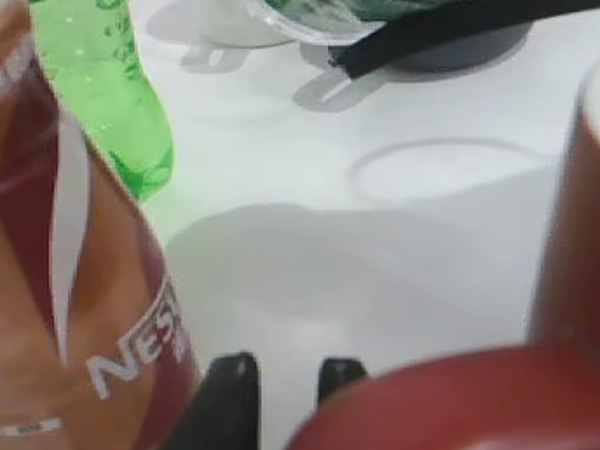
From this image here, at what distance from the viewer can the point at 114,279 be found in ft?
0.577

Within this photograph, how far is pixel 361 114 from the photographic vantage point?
1.214 feet

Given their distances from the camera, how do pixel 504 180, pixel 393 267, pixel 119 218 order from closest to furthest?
pixel 119 218, pixel 393 267, pixel 504 180

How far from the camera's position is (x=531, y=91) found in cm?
36.2

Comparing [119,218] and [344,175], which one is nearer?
[119,218]

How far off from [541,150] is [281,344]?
0.431 feet

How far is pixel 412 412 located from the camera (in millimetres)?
72

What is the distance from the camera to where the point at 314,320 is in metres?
0.269

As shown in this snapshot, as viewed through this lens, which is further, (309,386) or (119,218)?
(309,386)

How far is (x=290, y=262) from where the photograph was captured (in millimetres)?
295

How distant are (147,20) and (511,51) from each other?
0.225 metres

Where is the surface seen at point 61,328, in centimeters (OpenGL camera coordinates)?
(-4.7, -2.1, -17.0)

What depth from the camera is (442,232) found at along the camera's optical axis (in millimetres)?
294

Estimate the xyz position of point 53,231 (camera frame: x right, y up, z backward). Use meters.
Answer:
(-0.048, -0.001, -0.165)

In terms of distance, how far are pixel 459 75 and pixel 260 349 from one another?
0.180 meters

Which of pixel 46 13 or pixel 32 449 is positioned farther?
pixel 46 13

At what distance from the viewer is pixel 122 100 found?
0.324 metres

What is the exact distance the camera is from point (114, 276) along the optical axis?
0.577 feet

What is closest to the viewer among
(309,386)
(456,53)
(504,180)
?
(309,386)

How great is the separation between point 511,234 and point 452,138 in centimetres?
6.7

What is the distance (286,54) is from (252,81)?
0.095 feet

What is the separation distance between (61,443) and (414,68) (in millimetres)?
262

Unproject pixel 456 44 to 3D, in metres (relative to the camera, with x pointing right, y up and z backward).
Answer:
(0.068, 0.079, -0.376)
